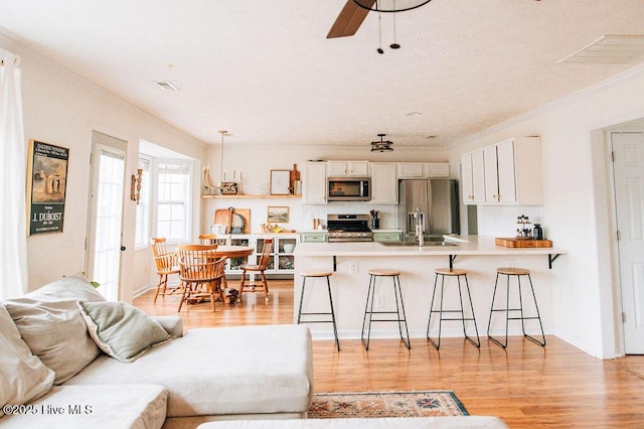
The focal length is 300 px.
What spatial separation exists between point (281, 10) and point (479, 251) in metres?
2.90

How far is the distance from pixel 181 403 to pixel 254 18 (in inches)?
91.6

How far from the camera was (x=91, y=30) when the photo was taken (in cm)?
214

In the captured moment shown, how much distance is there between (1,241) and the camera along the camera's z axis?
6.91ft

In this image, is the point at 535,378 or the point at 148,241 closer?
the point at 535,378

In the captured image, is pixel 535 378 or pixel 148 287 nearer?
pixel 535 378

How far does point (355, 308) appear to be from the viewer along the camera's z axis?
11.2ft

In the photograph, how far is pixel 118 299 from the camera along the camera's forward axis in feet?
11.6

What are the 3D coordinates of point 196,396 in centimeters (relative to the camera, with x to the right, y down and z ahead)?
(-66, 95, 159)

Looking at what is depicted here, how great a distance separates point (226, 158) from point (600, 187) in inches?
231

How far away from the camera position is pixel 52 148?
2.63 m

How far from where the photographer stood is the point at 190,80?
295 centimetres

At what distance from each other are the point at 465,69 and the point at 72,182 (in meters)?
3.83

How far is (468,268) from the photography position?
3477 millimetres

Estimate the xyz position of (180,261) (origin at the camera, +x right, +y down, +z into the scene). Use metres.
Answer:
(-2.02, 0.67, 4.30)

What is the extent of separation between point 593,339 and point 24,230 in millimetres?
5116

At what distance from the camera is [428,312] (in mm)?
3451

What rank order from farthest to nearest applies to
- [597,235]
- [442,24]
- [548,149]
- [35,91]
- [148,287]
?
[148,287] → [548,149] → [597,235] → [35,91] → [442,24]

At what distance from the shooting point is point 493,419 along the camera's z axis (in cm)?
123

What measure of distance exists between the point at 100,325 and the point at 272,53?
228cm

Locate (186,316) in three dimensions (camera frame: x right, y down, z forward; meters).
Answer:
(-1.83, 1.38, 4.07)

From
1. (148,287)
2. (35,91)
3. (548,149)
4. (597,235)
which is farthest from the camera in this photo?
(148,287)

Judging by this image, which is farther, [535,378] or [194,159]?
[194,159]
